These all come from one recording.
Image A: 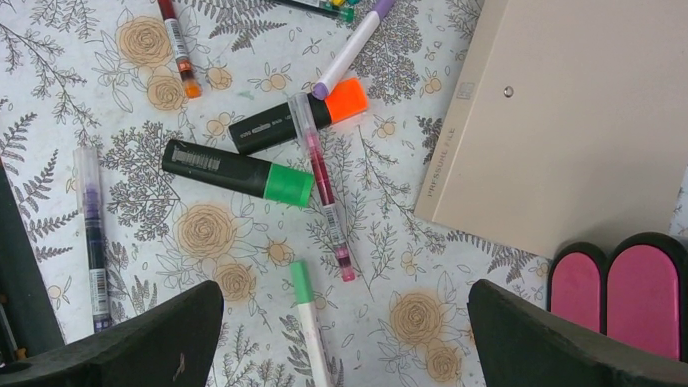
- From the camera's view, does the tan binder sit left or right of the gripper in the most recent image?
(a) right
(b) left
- (a) right
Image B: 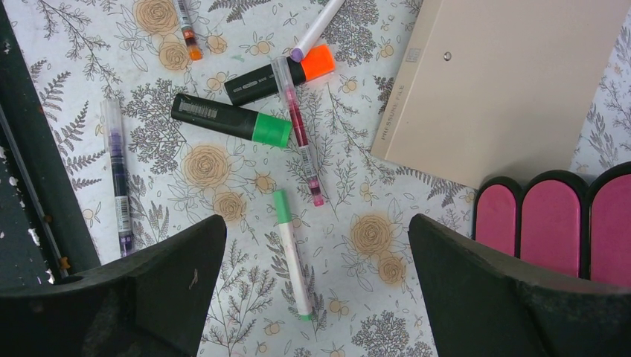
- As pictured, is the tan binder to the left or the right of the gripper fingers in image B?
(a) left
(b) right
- (b) right
